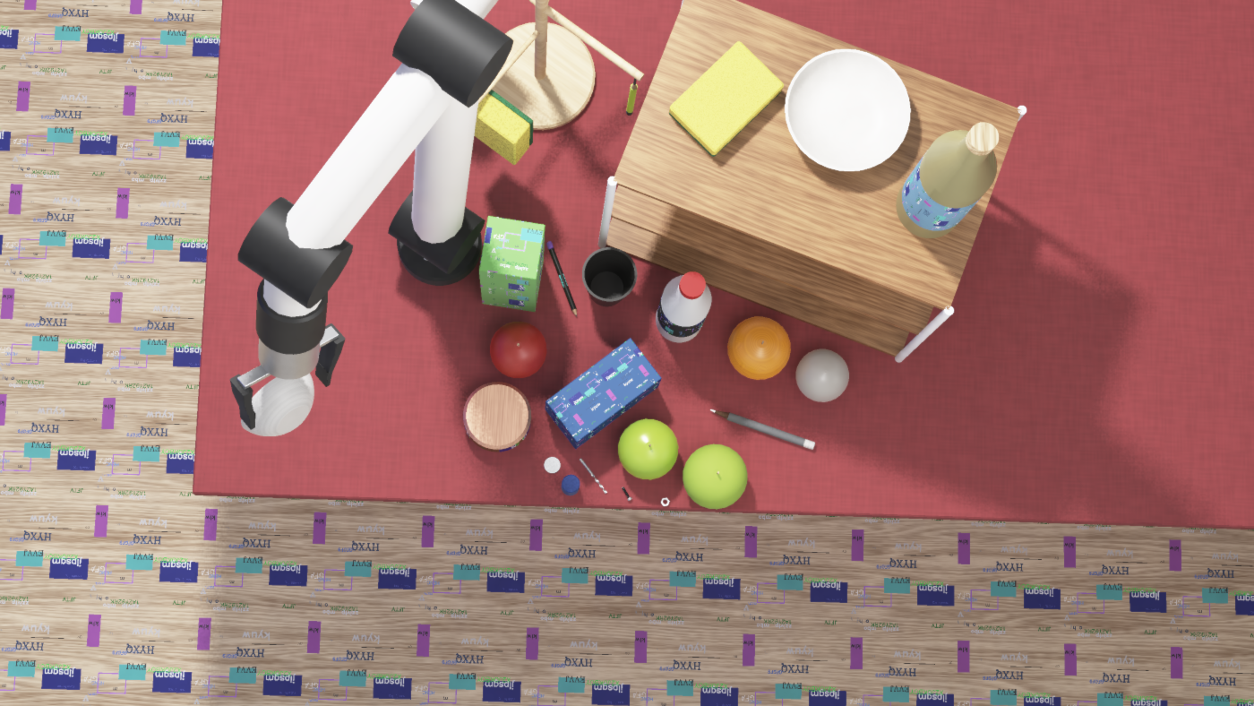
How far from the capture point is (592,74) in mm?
2832

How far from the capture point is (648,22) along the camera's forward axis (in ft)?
9.39

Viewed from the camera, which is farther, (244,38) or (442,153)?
(244,38)

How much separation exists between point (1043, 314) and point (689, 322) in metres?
0.49

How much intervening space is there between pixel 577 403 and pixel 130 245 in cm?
114.5

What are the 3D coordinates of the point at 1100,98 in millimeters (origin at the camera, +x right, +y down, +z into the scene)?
(619, -333, 2873)

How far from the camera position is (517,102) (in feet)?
9.26

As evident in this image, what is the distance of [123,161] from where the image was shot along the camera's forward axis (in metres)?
3.56

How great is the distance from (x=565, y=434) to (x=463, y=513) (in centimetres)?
77.9

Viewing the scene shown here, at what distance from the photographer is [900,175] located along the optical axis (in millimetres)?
2495

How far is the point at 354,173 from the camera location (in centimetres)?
219.9

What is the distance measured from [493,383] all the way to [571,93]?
39.3 centimetres

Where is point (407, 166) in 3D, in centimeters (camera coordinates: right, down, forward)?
(-28.0, -23.9, 281.5)

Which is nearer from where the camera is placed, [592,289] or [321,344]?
[321,344]

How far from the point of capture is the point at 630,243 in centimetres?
280.3

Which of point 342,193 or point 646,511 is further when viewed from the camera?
point 646,511

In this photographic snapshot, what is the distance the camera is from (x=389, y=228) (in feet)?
8.78
